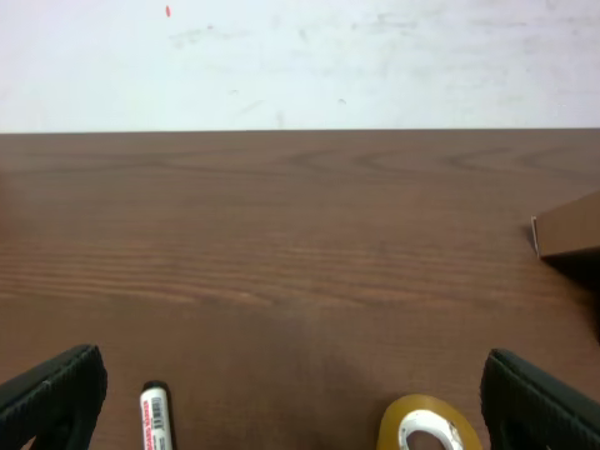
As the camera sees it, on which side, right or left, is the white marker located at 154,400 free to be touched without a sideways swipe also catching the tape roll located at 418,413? left
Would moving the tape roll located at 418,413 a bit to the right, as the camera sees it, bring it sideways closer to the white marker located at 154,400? no
